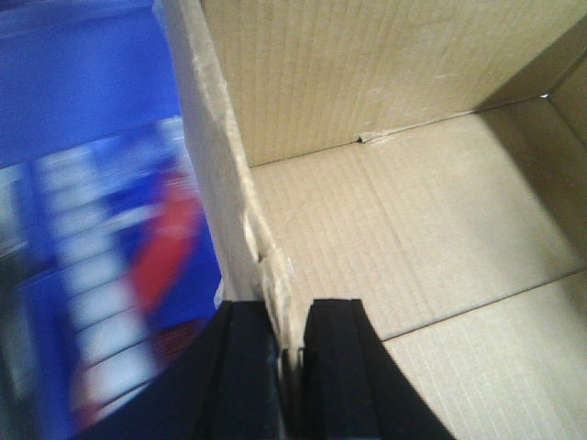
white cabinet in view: nope
carton position in the image: column 413, row 230
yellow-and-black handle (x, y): no yellow-and-black handle visible
